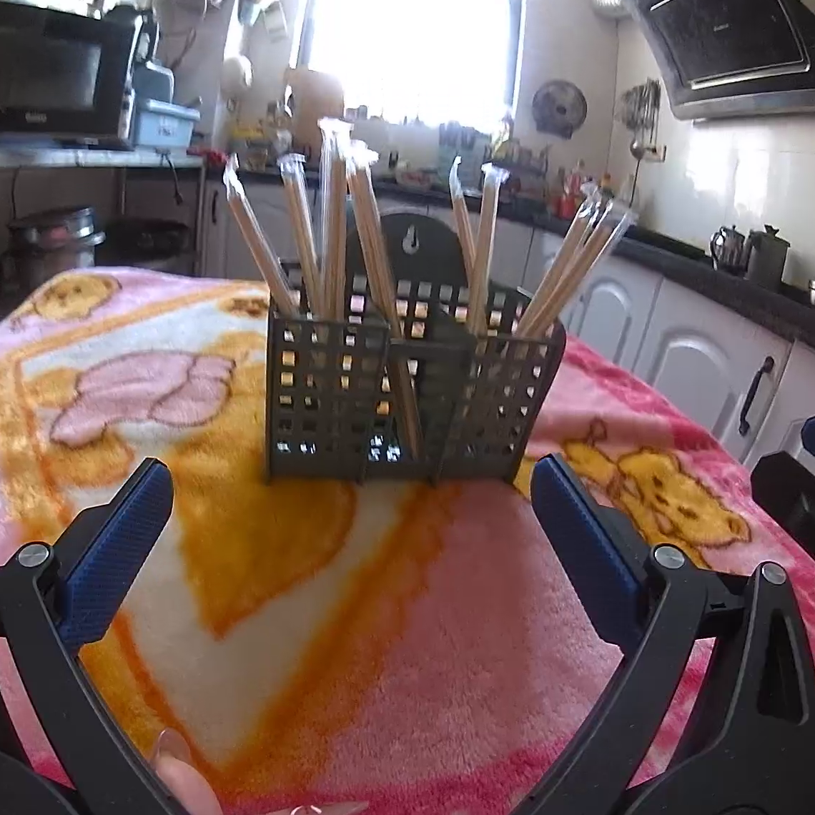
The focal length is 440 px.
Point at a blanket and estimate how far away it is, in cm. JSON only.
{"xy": [387, 650], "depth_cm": 15.7}
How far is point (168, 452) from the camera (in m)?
0.265
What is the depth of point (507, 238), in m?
1.522
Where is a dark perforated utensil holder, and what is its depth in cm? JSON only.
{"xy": [332, 424], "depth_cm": 25.2}
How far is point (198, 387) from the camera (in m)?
0.351
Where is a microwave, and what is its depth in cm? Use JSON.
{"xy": [50, 68], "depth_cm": 54.9}
